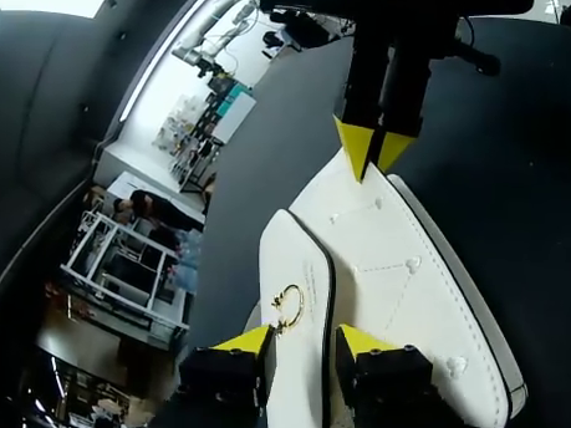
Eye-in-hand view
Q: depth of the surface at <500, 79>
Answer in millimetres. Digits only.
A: 148
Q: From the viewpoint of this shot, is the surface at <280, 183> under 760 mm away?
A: yep
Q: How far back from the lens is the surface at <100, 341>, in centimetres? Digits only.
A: 310.9
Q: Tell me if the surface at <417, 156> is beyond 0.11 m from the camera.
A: yep
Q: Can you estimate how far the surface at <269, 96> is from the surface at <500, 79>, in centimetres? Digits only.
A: 108.8
